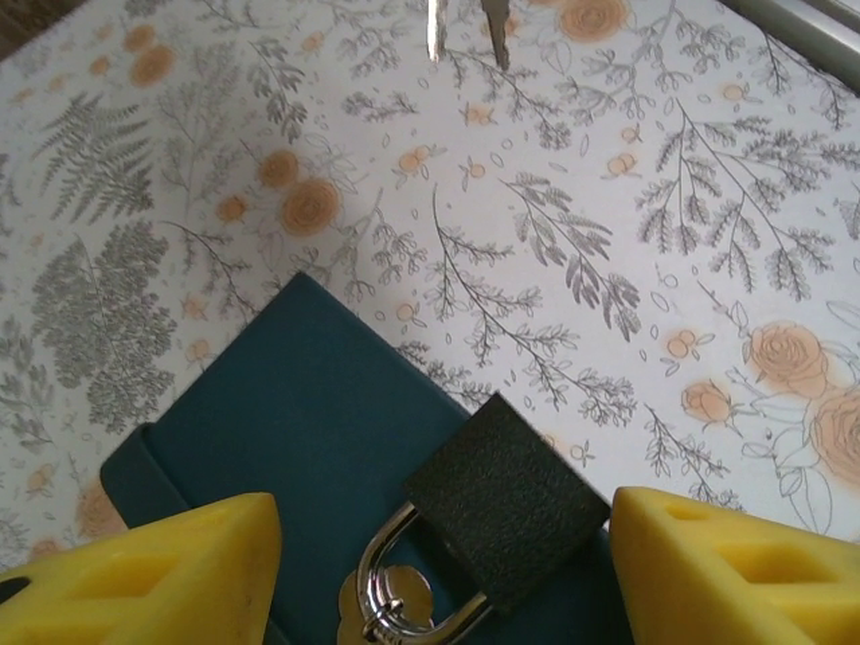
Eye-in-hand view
tool tip to the table cover @ (x=605, y=269) - 18.7 cm.
TCP lateral offset to the smooth teal box @ (x=296, y=417) - Left by 3.6 cm.
the smooth teal box @ (x=296, y=417) forward offset from the fingertips along the approach axis - 3.6 cm.
